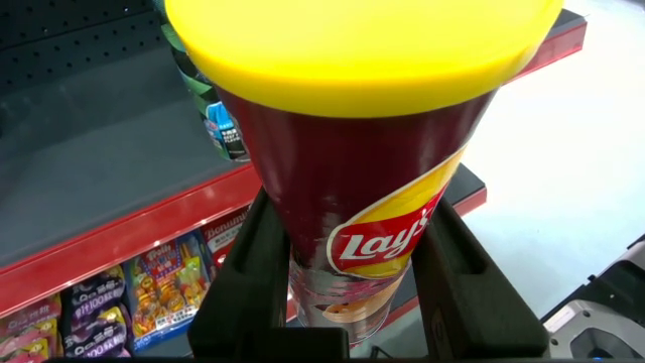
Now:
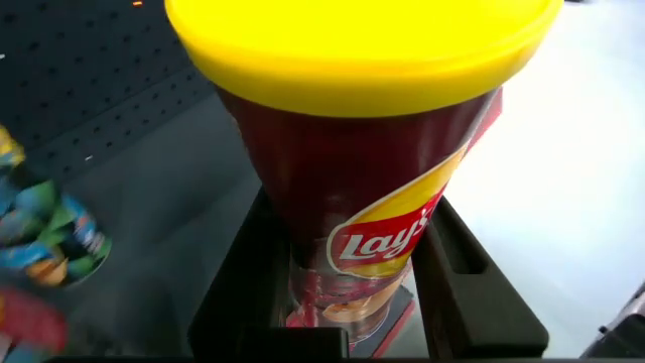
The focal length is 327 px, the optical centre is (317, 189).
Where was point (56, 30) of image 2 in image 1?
out of view
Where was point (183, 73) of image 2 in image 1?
out of view
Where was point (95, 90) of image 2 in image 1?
out of view
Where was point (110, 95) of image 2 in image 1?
out of view
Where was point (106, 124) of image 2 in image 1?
out of view
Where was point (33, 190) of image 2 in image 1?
out of view
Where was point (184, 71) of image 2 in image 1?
out of view
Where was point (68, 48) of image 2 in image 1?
out of view
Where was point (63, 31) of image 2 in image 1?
out of view
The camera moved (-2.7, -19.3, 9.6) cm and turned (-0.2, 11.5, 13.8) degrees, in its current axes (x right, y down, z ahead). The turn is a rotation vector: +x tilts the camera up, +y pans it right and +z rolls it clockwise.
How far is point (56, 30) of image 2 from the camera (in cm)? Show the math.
In image 1: out of view, so can't triangulate
Depth: about 30.2 cm
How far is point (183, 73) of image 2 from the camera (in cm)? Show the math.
In image 1: out of view, so can't triangulate
Depth: about 41.3 cm
